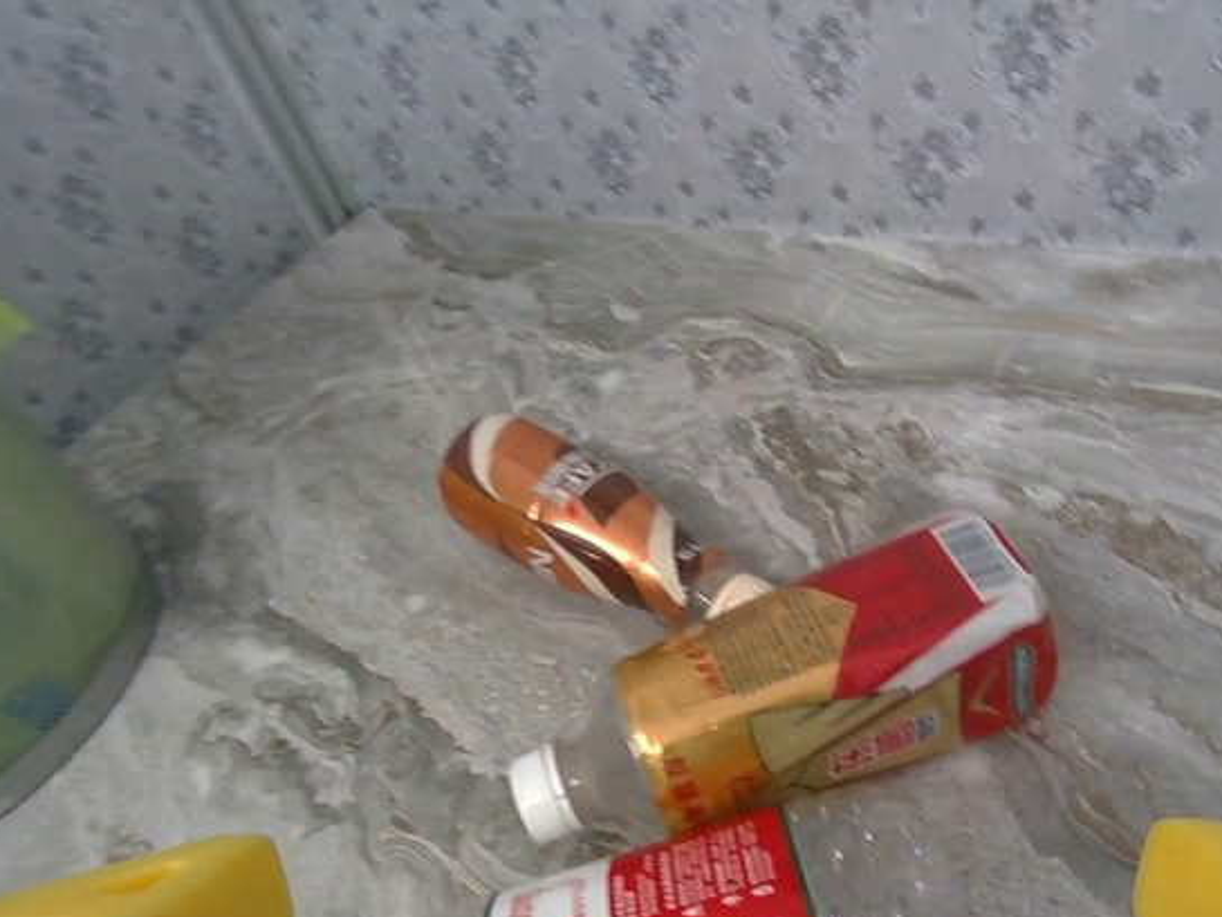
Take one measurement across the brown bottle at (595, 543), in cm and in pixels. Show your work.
Physical span ≈ 5.3 cm
Endpoints: (570, 589), (631, 479)
Span in pixels = √((631 - 570)² + (589 - 479)²) = 126 px
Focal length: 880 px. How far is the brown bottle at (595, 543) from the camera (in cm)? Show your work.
Depth = focal length × physical span / span in pixels = 880 × 5.3 / 126 = 37.0 cm
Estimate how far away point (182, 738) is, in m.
0.393
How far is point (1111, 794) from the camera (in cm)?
28.8
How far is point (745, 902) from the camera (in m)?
0.230
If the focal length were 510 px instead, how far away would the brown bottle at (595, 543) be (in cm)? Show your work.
Depth = focal length × physical span / span in pixels = 510 × 5.3 / 126 = 21.5 cm
